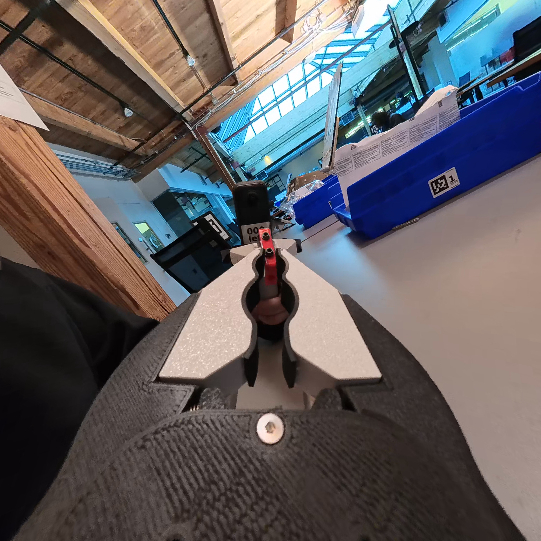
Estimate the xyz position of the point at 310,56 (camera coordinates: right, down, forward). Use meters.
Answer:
(0.803, -4.252, 4.509)

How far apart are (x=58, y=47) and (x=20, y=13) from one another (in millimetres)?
465

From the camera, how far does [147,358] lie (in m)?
0.068

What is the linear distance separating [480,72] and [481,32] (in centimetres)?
74.4

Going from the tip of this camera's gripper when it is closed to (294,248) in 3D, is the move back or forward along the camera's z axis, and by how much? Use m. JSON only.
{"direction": "forward", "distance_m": 0.056}

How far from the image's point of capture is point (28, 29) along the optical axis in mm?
2191

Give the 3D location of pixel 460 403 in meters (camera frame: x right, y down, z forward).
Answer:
(0.105, 0.074, 0.126)

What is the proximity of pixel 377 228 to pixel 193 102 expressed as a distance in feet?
15.639

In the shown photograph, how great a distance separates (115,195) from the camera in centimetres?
424.5

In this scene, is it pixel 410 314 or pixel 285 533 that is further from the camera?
pixel 410 314

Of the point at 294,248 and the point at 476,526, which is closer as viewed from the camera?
the point at 476,526

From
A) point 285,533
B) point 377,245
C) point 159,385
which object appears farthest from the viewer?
point 377,245

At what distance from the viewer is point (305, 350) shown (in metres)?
0.071

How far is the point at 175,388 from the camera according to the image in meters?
0.061

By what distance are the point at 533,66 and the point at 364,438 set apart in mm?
2449

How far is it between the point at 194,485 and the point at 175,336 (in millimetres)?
42

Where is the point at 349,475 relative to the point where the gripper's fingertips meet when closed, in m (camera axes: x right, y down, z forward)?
(0.015, 0.053, -0.110)

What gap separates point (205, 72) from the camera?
13.415ft

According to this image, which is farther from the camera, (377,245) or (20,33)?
(20,33)

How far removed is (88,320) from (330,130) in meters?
1.367

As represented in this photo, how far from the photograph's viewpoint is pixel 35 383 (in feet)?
0.747

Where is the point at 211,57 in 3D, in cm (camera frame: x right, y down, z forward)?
(-100.2, -361.0, 385.4)

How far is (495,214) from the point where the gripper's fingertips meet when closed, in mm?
287

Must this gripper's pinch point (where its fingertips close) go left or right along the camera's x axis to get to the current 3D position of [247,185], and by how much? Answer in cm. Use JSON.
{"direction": "left", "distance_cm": 2.9}

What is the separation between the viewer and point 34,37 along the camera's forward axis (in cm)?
228.2

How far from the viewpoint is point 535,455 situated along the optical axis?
0.096 m

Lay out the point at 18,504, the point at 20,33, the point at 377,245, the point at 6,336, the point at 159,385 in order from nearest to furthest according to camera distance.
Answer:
the point at 159,385
the point at 18,504
the point at 6,336
the point at 377,245
the point at 20,33
